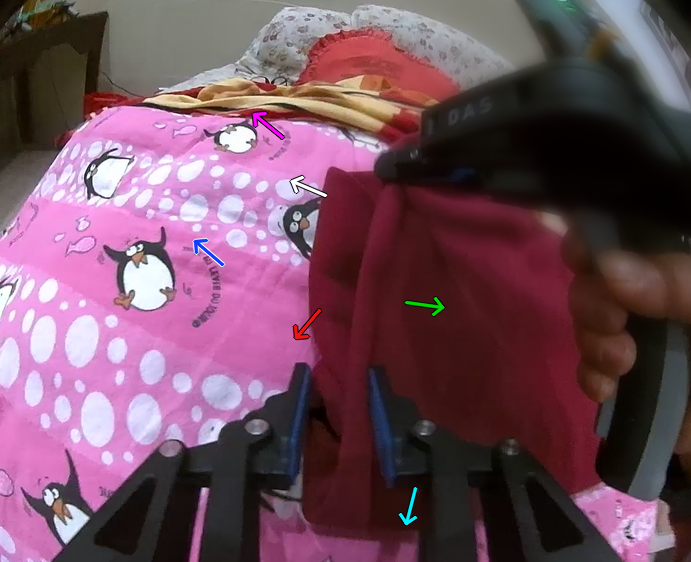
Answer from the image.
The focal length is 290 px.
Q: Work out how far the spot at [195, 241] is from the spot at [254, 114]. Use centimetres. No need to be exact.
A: ~15 centimeters
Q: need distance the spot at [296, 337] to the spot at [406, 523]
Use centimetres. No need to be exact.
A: ~11 centimeters
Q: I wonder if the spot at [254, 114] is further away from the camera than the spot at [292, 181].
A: yes
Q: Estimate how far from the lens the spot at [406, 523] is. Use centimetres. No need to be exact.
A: ~10 centimeters
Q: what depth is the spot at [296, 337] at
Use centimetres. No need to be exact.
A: ~15 centimeters
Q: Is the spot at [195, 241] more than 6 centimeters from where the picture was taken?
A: yes
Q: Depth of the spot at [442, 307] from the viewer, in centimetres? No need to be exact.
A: ~16 centimeters
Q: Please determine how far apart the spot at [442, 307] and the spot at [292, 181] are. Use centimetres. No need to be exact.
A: ~13 centimeters
